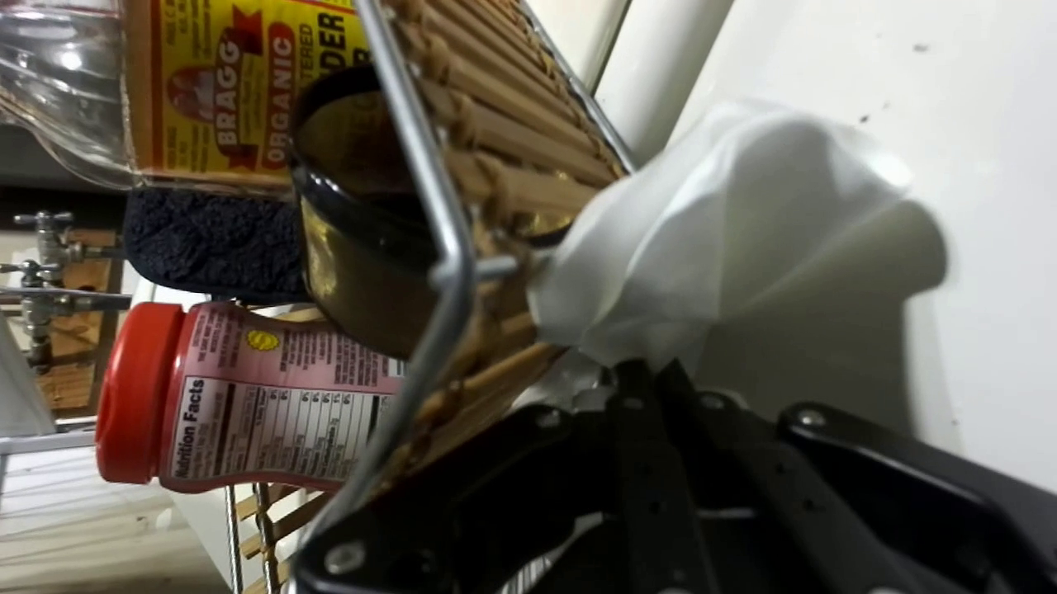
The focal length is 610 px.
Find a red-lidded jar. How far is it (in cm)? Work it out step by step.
Pixel: (244, 398)
Edges: (237, 483), (261, 316)
Size in pixels = √((261 − 237)² + (483 − 316)²) = 169 px
True size ≈ 6.0 cm
Depth = focal length × true size / size in pixels = 610 × 6.0 / 169 = 21.7 cm
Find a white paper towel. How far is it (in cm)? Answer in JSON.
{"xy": [691, 236], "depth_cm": 12.6}
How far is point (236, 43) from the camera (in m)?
0.181
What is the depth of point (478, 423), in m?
0.136
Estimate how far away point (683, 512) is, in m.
0.088
